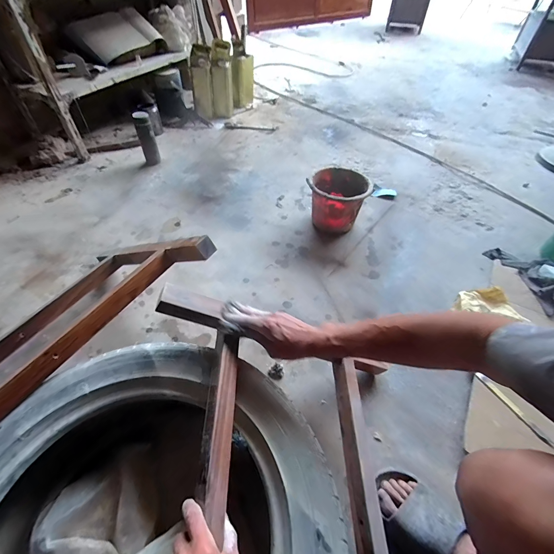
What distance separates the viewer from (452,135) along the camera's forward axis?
176.0cm

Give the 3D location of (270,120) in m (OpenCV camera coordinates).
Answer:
(-0.039, -0.920, 1.759)

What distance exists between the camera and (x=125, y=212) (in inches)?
44.30

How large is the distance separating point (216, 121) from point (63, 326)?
1.31 metres

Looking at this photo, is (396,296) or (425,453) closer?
(425,453)

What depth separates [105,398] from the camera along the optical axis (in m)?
0.52

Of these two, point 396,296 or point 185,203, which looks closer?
point 396,296

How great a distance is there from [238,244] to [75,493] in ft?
2.46

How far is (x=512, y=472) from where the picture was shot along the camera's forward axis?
252 mm

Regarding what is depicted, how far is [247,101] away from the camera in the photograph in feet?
5.97

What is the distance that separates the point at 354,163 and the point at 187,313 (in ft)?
4.07

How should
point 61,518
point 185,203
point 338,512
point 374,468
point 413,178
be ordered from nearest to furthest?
point 338,512 → point 61,518 → point 374,468 → point 185,203 → point 413,178

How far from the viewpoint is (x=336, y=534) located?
40.0 cm

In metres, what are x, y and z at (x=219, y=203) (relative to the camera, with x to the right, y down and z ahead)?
(-0.230, -0.290, 1.188)

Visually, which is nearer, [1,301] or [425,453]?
[425,453]

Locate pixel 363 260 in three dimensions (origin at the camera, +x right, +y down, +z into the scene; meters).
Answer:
(0.294, -0.054, 1.011)

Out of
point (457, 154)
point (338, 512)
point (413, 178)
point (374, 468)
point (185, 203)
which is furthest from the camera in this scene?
point (457, 154)

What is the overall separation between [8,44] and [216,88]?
33.97 inches

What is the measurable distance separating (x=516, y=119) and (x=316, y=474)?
8.072 feet

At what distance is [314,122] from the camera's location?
175.0 centimetres

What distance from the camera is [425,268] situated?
3.273ft

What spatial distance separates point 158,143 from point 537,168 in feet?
5.95

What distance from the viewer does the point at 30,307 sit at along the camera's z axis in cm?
84.2
